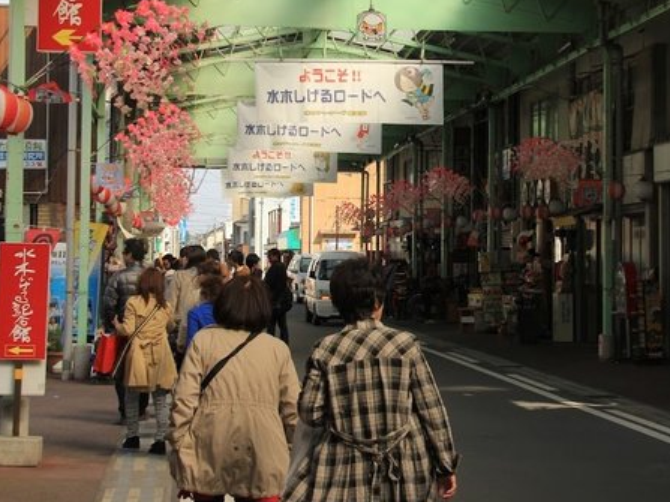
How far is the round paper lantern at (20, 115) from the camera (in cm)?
1238.3
